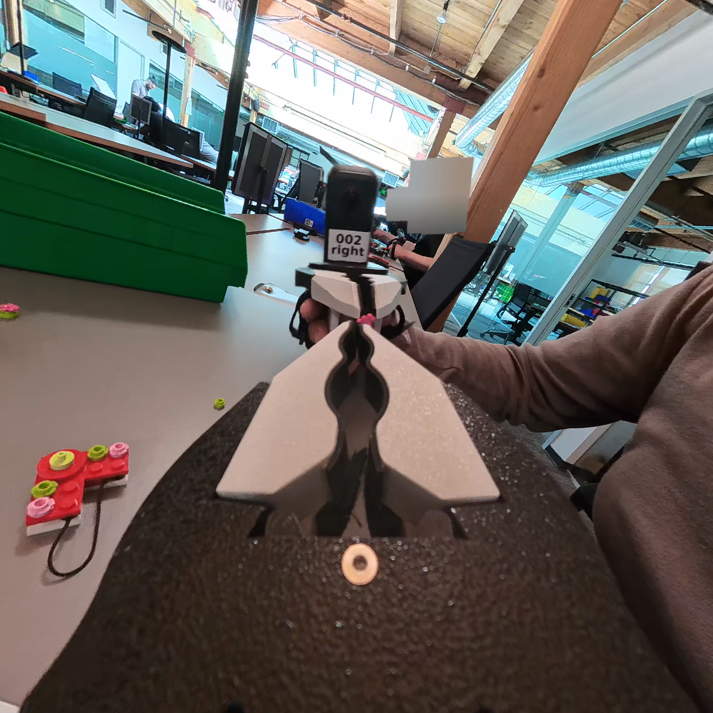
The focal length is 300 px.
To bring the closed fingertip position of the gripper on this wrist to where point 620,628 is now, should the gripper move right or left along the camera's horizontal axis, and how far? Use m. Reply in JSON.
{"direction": "right", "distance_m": 0.041}

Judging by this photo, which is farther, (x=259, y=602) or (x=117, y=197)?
(x=117, y=197)

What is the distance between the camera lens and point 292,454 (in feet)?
0.238

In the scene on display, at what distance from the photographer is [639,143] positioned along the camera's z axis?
354.5 cm

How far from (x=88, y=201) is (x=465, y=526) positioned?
363 millimetres

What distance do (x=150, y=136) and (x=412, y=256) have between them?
4445mm

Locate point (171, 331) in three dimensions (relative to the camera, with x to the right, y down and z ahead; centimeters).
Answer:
(-17.2, -2.4, 27.8)

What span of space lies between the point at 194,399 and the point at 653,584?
0.328 metres

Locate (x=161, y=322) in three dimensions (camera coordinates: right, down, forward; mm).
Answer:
(-186, -32, 285)

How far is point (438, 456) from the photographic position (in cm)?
7.2

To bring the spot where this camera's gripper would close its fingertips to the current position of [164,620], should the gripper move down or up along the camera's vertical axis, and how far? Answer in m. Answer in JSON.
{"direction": "down", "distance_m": 0.053}

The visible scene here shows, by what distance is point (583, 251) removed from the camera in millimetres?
3589

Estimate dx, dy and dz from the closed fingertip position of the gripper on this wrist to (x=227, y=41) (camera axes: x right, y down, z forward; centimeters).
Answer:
(-212.4, -518.6, 478.5)

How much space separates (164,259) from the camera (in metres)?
0.310

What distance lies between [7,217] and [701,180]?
7.465m

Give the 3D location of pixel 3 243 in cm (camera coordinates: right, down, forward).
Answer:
(-30.1, -9.7, 25.5)

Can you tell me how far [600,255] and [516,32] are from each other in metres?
3.357

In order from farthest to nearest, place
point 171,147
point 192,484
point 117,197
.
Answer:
point 171,147
point 117,197
point 192,484

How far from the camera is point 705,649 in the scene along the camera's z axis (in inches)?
6.15

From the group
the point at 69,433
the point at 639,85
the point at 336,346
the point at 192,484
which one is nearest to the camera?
the point at 192,484

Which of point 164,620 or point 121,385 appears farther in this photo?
point 121,385

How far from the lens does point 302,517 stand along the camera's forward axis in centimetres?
7.2

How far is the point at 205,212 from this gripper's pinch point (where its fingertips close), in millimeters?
241

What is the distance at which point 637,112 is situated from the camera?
2511mm

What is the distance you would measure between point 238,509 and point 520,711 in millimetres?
52

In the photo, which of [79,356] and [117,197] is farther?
[117,197]

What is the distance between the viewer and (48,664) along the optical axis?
9.7 cm
